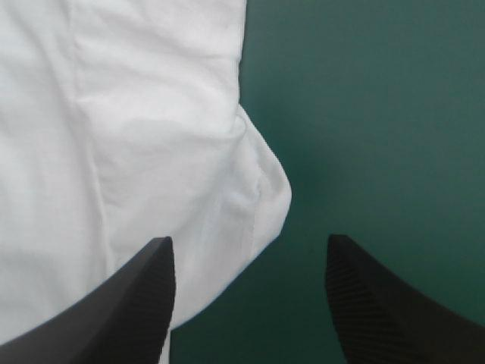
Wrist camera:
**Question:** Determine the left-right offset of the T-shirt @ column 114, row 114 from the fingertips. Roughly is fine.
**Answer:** left 7 cm

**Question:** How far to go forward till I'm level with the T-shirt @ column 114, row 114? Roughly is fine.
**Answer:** 8 cm

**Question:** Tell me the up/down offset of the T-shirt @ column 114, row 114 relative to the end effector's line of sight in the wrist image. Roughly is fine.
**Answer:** up 3 cm

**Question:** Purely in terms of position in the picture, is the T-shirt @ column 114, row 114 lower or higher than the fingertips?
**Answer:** higher

